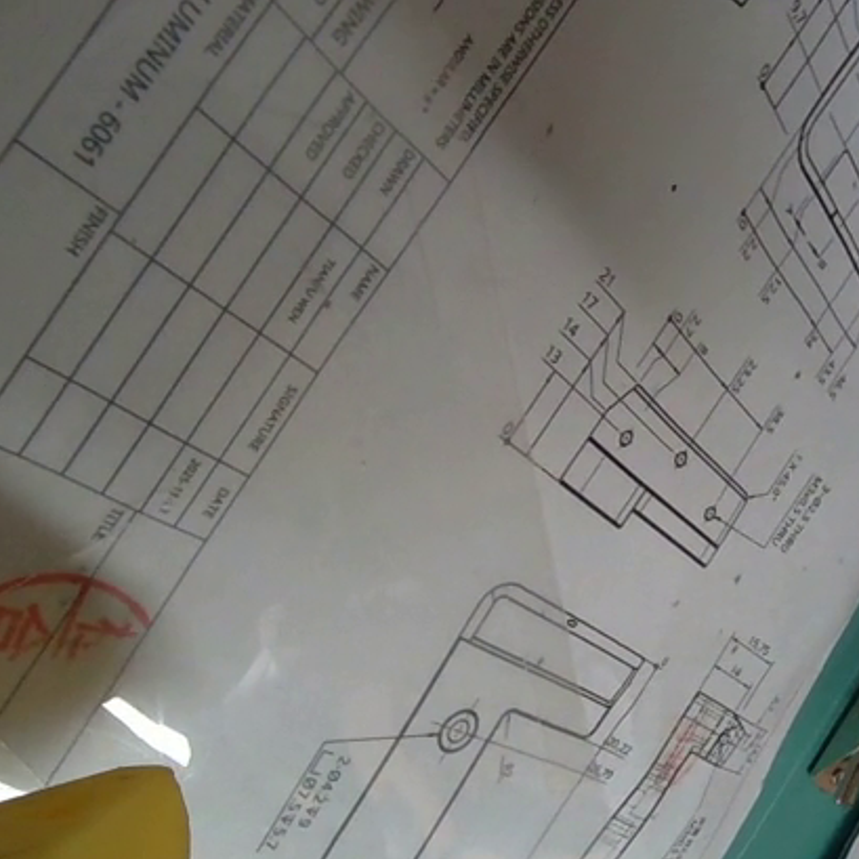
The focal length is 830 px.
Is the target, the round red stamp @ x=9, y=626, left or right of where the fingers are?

For the round red stamp @ x=9, y=626, it's left.

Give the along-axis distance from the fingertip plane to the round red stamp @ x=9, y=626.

Roughly 0.9 centimetres.

